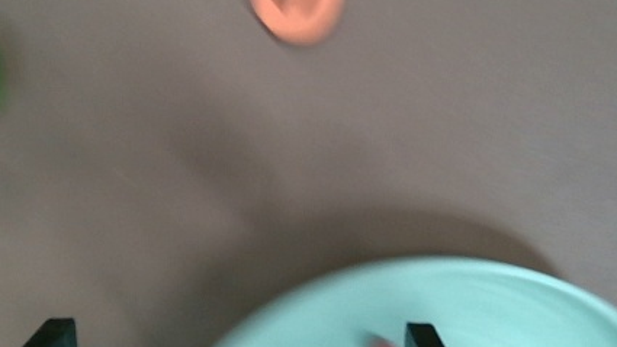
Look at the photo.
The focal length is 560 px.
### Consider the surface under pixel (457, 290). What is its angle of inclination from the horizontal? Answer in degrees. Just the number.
13

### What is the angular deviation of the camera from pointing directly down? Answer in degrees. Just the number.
19

